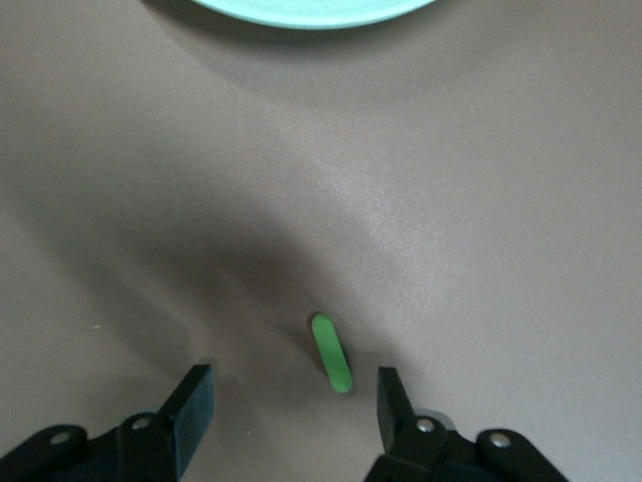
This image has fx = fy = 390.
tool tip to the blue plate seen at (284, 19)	140 mm
